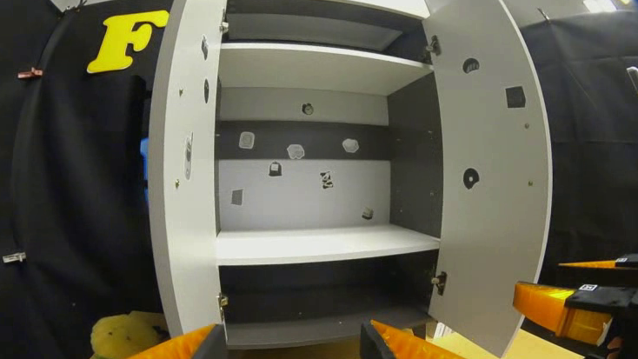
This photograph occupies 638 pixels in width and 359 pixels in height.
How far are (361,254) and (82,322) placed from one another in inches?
39.61

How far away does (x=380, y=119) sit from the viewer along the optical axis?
0.808m

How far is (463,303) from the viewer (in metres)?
0.436

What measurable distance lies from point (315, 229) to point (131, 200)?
560 millimetres

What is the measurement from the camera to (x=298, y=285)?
0.717 meters

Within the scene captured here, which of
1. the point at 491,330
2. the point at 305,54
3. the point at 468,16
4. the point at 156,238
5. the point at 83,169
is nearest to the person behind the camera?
the point at 156,238

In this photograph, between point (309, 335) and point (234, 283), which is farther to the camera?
point (234, 283)

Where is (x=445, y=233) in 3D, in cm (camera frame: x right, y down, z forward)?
(26.5, 12.2, 52.6)

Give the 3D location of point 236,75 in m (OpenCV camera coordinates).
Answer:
(-0.204, -0.309, 0.649)

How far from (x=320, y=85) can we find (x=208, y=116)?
0.442 m

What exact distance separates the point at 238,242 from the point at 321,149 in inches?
14.56

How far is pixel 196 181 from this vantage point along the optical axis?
12.21 inches

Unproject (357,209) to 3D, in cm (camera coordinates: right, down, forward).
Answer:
(11.1, 9.7, 78.3)

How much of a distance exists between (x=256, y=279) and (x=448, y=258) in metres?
0.498

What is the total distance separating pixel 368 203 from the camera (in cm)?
79.1

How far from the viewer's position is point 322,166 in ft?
2.522

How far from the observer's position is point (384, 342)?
113 mm

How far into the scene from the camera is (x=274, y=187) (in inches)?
29.14

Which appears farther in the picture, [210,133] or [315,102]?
[315,102]

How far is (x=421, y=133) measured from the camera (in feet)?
2.105

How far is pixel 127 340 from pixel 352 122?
0.856 m

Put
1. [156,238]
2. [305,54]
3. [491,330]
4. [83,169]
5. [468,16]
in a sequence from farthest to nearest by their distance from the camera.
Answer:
[83,169], [305,54], [468,16], [491,330], [156,238]
